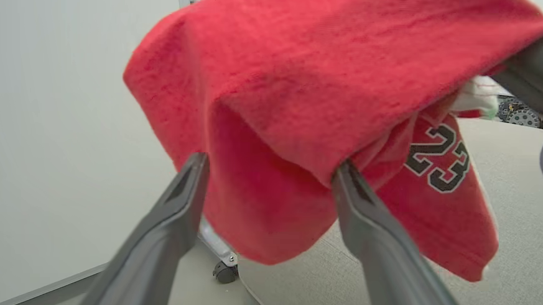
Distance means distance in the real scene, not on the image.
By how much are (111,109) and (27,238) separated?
349 millimetres

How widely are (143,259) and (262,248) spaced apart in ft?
0.23

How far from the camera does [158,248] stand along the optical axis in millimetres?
70

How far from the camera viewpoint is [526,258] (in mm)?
416

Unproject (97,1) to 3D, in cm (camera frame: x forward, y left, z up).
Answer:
(62.7, 37.4, 32.7)

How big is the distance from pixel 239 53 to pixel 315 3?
3.2 cm

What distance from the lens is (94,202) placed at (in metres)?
0.73

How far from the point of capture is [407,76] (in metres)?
0.09

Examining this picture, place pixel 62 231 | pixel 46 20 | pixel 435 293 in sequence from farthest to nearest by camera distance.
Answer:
pixel 62 231, pixel 46 20, pixel 435 293

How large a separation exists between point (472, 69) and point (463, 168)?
0.08 metres

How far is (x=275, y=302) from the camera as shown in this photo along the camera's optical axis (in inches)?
22.74

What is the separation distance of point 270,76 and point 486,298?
0.42 meters

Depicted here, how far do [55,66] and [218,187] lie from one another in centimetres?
68.0

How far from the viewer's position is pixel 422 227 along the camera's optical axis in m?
0.16

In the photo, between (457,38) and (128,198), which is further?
(128,198)

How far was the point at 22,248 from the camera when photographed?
65.1 cm

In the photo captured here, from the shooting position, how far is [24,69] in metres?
0.57

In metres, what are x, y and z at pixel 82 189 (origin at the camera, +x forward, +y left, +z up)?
(0.706, 0.452, -0.090)

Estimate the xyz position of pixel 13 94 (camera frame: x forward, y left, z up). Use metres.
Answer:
(0.573, 0.516, 0.116)

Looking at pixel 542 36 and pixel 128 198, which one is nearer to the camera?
pixel 542 36

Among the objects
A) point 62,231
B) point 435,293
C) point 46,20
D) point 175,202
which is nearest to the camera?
point 435,293

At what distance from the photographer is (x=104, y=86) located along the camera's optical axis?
0.68 meters
